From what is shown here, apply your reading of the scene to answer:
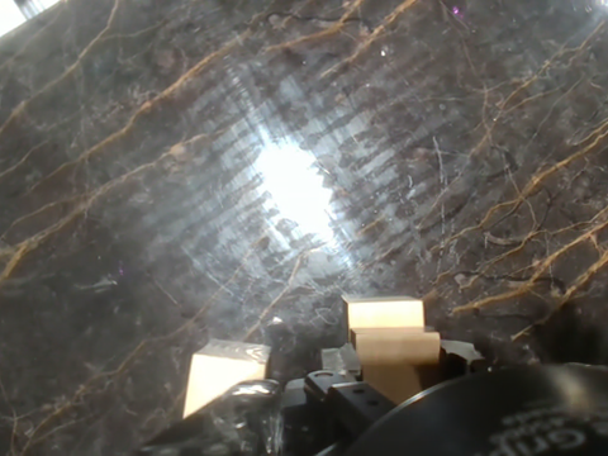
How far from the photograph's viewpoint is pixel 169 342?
10.12 inches

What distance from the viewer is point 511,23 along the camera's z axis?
269 mm

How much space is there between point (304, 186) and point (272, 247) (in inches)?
1.24

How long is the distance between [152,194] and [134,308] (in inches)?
2.06

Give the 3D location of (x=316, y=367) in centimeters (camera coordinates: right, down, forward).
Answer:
(0.5, 6.3, 25.7)

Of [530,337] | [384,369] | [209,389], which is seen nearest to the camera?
[384,369]

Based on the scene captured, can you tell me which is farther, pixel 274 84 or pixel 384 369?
pixel 274 84

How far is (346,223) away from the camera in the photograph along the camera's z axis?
0.859 feet

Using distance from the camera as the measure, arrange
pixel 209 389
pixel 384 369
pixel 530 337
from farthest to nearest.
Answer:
pixel 530 337, pixel 209 389, pixel 384 369

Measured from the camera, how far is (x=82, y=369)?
0.840 feet

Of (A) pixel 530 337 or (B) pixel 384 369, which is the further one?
(A) pixel 530 337

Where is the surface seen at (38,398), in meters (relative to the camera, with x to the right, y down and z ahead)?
(-0.118, 0.076, 0.255)

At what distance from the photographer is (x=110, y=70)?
0.875ft

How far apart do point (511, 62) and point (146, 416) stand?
0.757ft

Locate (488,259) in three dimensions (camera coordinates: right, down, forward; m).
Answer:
(0.083, 0.014, 0.261)

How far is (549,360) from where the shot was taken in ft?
0.84

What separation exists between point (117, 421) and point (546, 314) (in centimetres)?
19.7

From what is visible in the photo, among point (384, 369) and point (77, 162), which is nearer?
point (384, 369)

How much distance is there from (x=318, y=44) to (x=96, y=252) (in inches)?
5.50

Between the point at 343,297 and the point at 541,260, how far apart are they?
0.297 ft

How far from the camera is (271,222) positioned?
0.859 feet

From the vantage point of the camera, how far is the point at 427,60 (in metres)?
0.27

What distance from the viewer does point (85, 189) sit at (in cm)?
26.2
